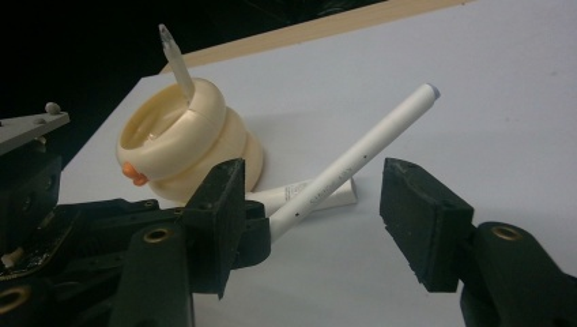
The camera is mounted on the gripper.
Is the surface at (135, 120) or the surface at (351, 239) the nearer one?
Answer:
the surface at (351, 239)
Which is further off, the surface at (85, 76) or the surface at (321, 224)?
Answer:
the surface at (85, 76)
I'd like the distance from the camera to the surface at (558, 124). Round it.
Answer:
roughly 19 cm
Compute the depth of the surface at (561, 255) in camera coordinates. Round it.
Answer:
roughly 15 cm
Range to the surface at (414, 179)? Round it.
Answer:
roughly 8 cm
